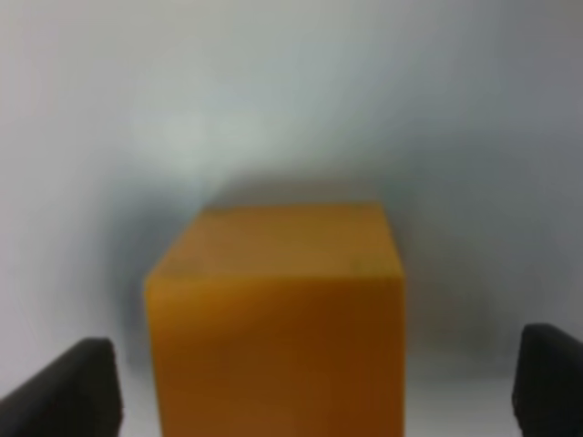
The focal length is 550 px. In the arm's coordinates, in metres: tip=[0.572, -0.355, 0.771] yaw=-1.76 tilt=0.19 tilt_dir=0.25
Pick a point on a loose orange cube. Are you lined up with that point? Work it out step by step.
Loose orange cube: pixel (273, 320)
Where the gripper would land: (304, 357)
Gap right in the picture: about -0.004 m
Gap up in the picture: about 0.023 m
Picture right, in the arm's axes = (cos(yaw), sin(yaw)) = (cos(-1.76), sin(-1.76)) = (-0.188, -0.982)
Picture up, in the arm's axes = (-sin(yaw), cos(yaw)) = (0.982, -0.188)
Move = gap right * picture right + gap up * picture up = -0.004 * (-0.188, -0.982) + 0.023 * (0.982, -0.188) = (0.023, 0.000) m
Goal = tip + move = (0.572, -0.355) + (0.023, 0.000) = (0.595, -0.355) m
Distance to move = sqrt(0.023^2 + 0.000^2) = 0.023 m
Lined up (within 0.02 m)? 0.023 >= 0.02, so no
